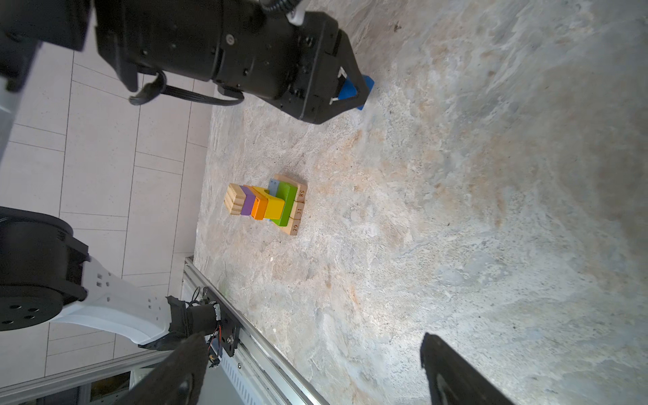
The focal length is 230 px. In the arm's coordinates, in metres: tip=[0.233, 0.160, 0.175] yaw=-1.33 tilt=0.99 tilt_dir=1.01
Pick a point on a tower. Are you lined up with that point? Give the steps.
Tower: at (267, 203)
Spot straight below the gripper: (440, 300)
Gap right in the picture ~ -0.195 m
Gap up in the picture ~ 0.109 m
Picture right, in the arm's axes = (cos(yaw), sin(yaw)) = (cos(-1.33), sin(-1.33)) = (0.238, -0.971)
Picture up, in the arm's axes = (-sin(yaw), cos(yaw)) = (0.971, 0.238)
Move = gap right * picture right + gap up * picture up = -0.195 * (0.238, -0.971) + 0.109 * (0.971, 0.238) = (0.059, 0.215) m
Goal = tip + move = (0.233, 0.160) + (0.059, 0.215) = (0.292, 0.375) m
Length of the move = sqrt(0.059**2 + 0.215**2) = 0.223 m
Lined up (within 0.02 m)? 0.223 >= 0.02, so no
